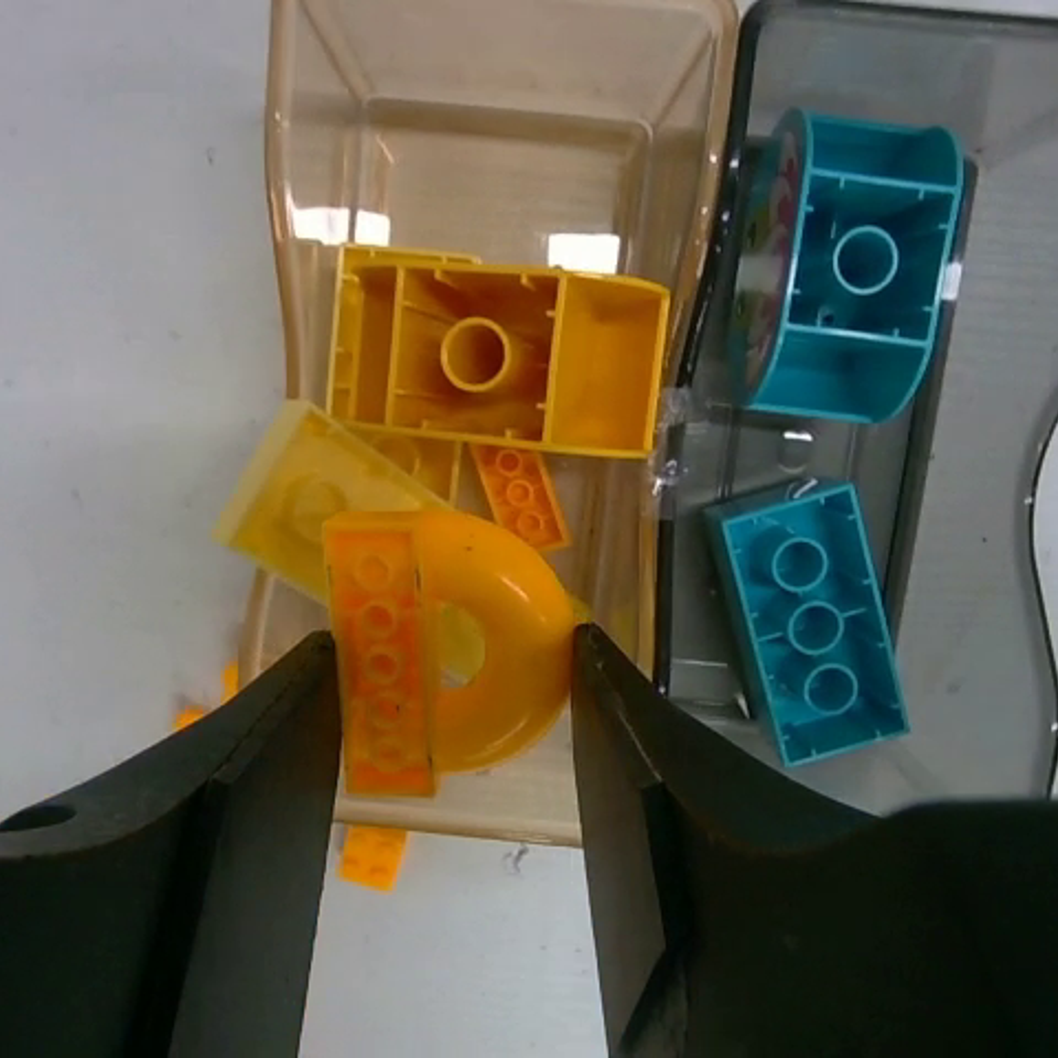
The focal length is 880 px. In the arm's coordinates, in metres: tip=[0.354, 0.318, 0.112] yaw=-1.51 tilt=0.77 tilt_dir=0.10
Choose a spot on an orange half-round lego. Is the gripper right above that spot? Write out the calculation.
Orange half-round lego: at (386, 662)
Spot straight below the gripper: (458, 647)
Offset right in the image ≈ -0.010 m
Offset up in the image ≈ 0.001 m
Image right, in the arm's axes = (cos(yaw), sin(yaw)) = (cos(-1.51), sin(-1.51)) = (0.061, -0.998)
Image up, in the arm's axes = (-sin(yaw), cos(yaw)) = (0.998, 0.061)
Move = offset right × image right + offset up × image up = -0.010 × (0.061, -0.998) + 0.001 × (0.998, 0.061) = (0.000, 0.010) m
Target = tip + move = (0.354, 0.318) + (0.000, 0.010) = (0.354, 0.328) m
Length of the move = √(0.000² + 0.010²) = 0.010 m
Lined up (within 0.02 m)? 0.010 < 0.02, so yes
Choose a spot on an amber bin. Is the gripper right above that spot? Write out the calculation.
Amber bin: at (292, 133)
Spot straight below the gripper: (458, 647)
Offset right in the image ≈ -0.045 m
Offset up in the image ≈ 0.111 m
Image right, in the arm's axes = (cos(yaw), sin(yaw)) = (cos(-1.51), sin(-1.51)) = (0.061, -0.998)
Image up, in the arm's axes = (-sin(yaw), cos(yaw)) = (0.998, 0.061)
Move = offset right × image right + offset up × image up = -0.045 × (0.061, -0.998) + 0.111 × (0.998, 0.061) = (0.108, 0.052) m
Target = tip + move = (0.354, 0.318) + (0.108, 0.052) = (0.462, 0.370) m
Length of the move = √(0.108² + 0.052²) = 0.120 m
Lined up (within 0.02 m)? 0.120 ≥ 0.02, so no
